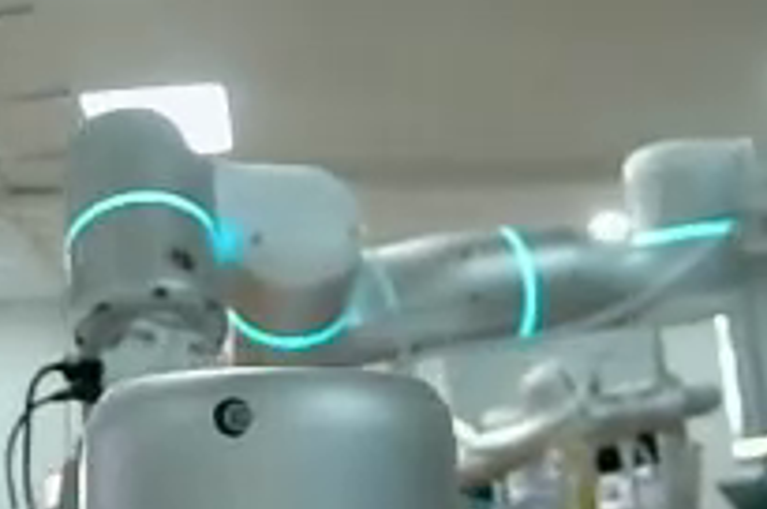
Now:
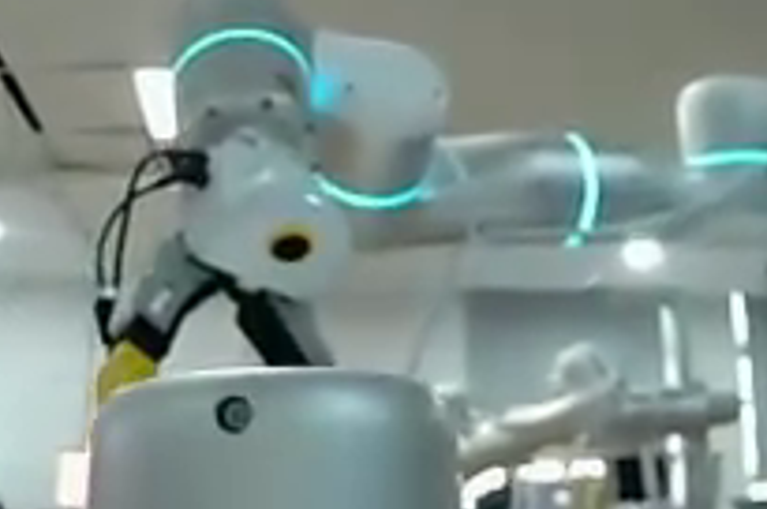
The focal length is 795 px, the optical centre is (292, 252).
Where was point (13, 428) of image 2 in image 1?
[0, 449]
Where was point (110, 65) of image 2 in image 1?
[55, 92]
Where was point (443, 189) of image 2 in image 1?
[371, 313]
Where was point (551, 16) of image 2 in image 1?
[497, 6]
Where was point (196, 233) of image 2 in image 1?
hidden
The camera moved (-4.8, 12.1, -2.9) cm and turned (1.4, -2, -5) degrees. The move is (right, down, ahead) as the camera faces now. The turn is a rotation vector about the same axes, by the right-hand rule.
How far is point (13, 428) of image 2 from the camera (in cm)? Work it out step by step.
Same point in image 1: (0, 449)
Lens distortion: too large to triangulate
Depth ≈ 467.6 cm
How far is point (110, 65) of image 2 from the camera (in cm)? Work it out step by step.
Same point in image 1: (55, 92)
Lens distortion: too large to triangulate
Depth ≈ 316.1 cm
